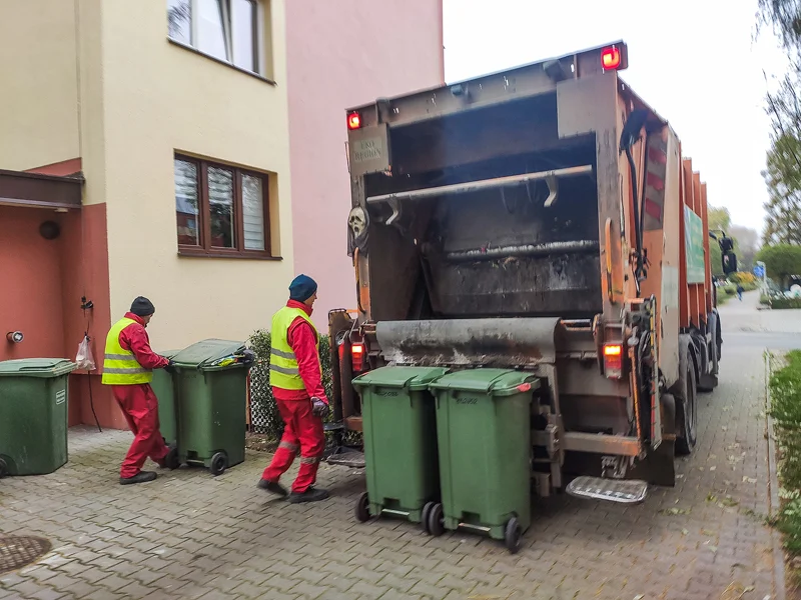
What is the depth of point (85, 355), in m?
6.797
